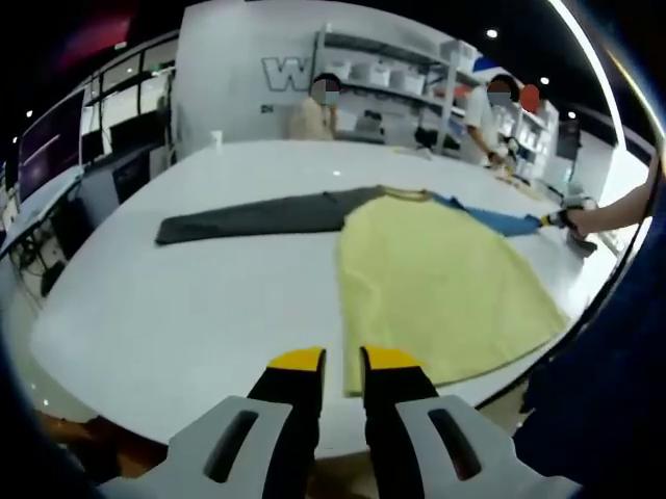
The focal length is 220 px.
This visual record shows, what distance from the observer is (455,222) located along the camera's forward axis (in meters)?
0.401

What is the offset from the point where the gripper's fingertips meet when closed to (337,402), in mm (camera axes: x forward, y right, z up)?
(18, 2, -68)

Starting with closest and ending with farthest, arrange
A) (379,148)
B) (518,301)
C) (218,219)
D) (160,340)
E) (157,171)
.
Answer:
(160,340) → (518,301) → (218,219) → (379,148) → (157,171)

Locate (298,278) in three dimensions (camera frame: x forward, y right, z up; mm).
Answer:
(251, -46, -32)

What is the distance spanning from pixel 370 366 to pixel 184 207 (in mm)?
455

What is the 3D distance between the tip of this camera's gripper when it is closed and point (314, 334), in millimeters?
77

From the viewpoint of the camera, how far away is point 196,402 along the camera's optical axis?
0.387 feet

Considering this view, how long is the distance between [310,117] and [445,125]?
5.715 ft

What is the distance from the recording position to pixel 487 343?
0.188 m

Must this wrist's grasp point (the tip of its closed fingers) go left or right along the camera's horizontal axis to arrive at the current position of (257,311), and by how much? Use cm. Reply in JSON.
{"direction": "left", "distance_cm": 7.8}

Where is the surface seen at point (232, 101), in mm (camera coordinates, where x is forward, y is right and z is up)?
(2012, -1281, 1808)

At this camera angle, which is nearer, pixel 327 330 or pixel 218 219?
pixel 327 330

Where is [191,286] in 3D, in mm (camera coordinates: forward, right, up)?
(217, -171, -42)

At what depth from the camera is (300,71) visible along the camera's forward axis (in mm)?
2037

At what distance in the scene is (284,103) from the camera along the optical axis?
224.8 centimetres

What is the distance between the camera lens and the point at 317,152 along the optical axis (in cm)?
81.7

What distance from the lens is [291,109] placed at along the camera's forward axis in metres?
1.385

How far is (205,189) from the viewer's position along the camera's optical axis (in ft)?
1.464

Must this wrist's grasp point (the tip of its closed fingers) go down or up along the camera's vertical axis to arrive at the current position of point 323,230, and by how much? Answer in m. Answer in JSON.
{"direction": "up", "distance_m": 0.081}

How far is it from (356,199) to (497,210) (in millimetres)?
470

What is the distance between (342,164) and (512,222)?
1.814ft

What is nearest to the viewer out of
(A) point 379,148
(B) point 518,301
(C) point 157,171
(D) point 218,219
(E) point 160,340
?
(E) point 160,340

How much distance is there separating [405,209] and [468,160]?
1.472m

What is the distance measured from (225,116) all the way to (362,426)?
298.5 cm

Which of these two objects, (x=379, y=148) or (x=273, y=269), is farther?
(x=379, y=148)

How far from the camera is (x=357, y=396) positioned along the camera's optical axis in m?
0.147

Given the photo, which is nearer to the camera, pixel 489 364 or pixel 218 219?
pixel 489 364
